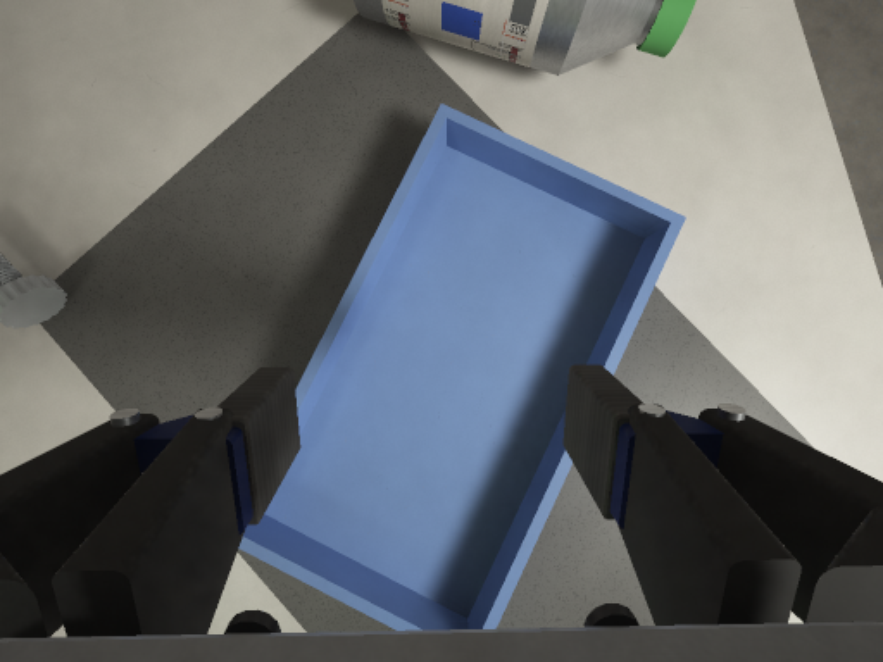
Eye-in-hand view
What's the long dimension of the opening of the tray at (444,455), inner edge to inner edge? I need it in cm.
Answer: approximately 21.0 centimetres
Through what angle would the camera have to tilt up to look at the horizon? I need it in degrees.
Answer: approximately 86 degrees
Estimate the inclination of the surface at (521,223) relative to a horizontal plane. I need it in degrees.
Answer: approximately 0 degrees
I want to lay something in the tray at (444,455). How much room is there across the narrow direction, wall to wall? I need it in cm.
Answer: approximately 11.4 centimetres
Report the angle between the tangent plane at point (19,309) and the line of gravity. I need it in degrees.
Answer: approximately 0 degrees
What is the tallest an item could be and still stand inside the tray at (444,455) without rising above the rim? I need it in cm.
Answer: approximately 2.7 centimetres
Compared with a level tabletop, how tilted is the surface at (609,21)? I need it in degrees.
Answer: approximately 66 degrees
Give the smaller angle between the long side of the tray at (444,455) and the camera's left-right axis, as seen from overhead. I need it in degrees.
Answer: approximately 64 degrees
